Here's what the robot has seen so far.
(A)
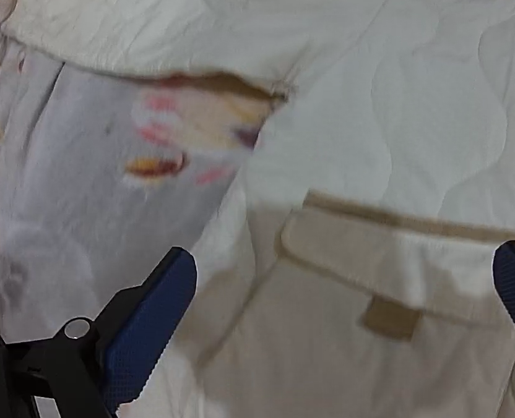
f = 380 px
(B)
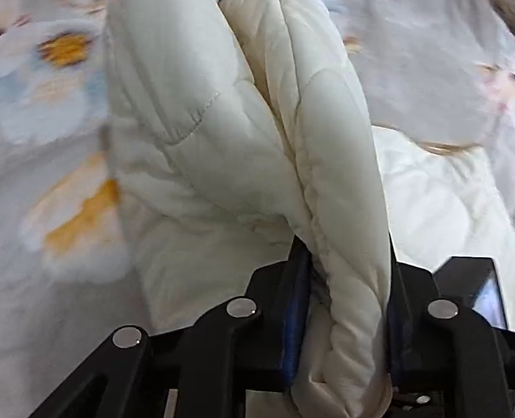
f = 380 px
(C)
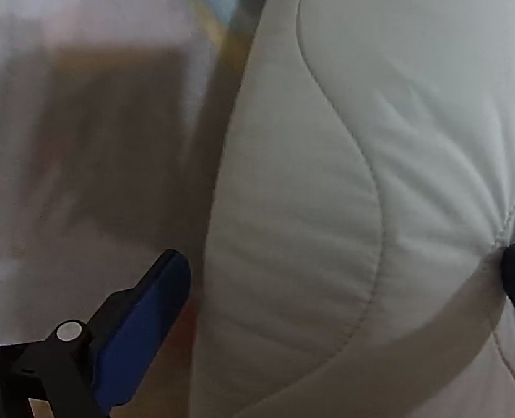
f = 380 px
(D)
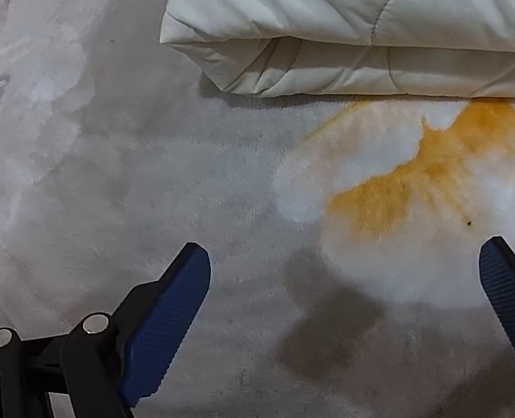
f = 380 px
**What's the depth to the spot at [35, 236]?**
185 millimetres.

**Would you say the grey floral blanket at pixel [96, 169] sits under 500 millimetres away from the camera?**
Yes.

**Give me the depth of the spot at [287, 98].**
176 millimetres.

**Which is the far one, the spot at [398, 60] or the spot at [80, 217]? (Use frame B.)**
The spot at [398, 60].

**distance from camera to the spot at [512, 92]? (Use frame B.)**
551 millimetres.

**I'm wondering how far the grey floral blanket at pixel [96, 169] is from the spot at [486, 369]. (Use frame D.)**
201 millimetres.

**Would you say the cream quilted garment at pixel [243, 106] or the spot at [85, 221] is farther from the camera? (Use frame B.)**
The spot at [85, 221].

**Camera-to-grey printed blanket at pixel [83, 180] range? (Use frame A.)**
291 millimetres.

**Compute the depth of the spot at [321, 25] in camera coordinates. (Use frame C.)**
97 millimetres.

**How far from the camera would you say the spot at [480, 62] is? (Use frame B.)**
568 millimetres.

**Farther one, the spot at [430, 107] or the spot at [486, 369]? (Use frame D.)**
The spot at [430, 107].

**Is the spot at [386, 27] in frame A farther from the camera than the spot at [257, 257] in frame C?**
Yes.

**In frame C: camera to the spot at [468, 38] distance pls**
88 millimetres.

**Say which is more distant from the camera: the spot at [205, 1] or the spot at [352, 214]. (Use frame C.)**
The spot at [205, 1].

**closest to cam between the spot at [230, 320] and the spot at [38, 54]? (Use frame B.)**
The spot at [230, 320].

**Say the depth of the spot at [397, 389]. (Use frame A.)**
185 millimetres.

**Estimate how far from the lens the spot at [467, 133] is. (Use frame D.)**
149 millimetres.

